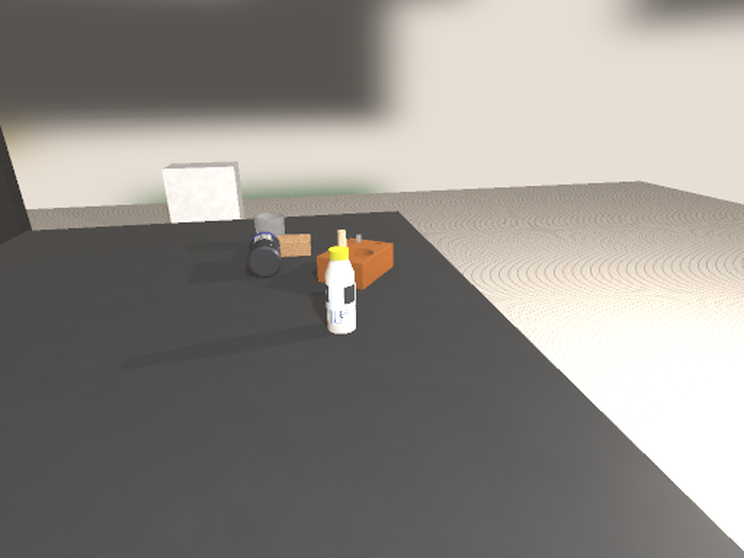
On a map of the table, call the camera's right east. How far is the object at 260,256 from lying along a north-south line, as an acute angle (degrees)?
~12 deg
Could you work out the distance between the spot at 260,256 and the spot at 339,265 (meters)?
~0.293 metres
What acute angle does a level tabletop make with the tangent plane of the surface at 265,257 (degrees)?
~89 deg
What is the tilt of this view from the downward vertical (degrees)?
~68 deg
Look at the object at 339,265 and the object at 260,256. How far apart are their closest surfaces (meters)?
~0.237 metres
